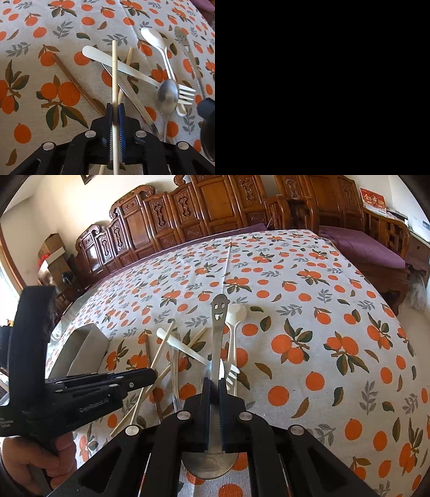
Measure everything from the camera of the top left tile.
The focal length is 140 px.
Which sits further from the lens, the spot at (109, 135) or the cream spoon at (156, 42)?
The cream spoon at (156, 42).
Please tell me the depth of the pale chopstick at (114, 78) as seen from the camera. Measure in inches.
5.4 in.
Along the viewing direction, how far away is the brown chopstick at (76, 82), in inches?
5.9 in.
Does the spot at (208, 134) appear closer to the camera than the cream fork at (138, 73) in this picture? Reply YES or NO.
YES.
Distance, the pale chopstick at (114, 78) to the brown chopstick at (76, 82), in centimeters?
4.5 cm.
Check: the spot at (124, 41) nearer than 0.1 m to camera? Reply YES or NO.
NO.
